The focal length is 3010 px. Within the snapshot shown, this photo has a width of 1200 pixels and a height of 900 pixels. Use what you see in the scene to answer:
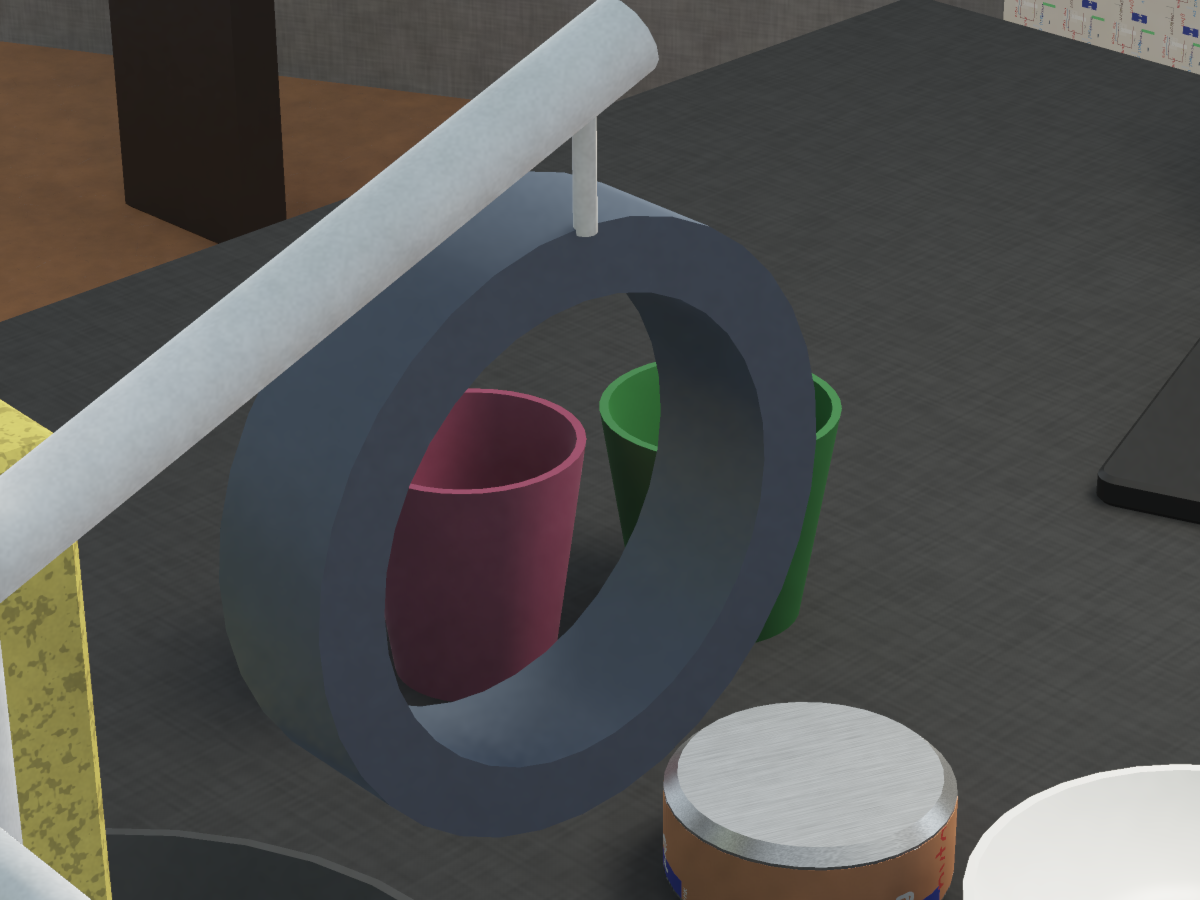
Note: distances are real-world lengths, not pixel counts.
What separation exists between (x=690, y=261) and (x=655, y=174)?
94.4 centimetres

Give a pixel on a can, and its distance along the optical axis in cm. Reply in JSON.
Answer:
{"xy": [808, 808], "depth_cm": 85.4}

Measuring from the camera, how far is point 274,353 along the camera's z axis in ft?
1.288

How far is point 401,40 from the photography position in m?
4.203

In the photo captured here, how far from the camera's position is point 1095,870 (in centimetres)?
86.5

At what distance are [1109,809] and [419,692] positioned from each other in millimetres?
233

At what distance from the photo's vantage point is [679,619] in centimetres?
48.4

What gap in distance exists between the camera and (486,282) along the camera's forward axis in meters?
0.421

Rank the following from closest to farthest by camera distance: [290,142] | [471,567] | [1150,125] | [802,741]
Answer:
1. [802,741]
2. [471,567]
3. [1150,125]
4. [290,142]

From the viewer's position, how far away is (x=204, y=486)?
1.110 m

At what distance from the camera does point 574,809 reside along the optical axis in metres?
0.472

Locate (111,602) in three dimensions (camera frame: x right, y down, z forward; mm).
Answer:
(-167, 52, 1033)

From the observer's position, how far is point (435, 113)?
4155mm

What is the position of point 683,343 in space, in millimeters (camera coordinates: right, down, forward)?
(13, -17, 476)

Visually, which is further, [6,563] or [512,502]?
[512,502]

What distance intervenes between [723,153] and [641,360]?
232 millimetres

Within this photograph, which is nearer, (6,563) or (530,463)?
(6,563)

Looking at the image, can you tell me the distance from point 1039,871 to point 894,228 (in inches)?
20.40
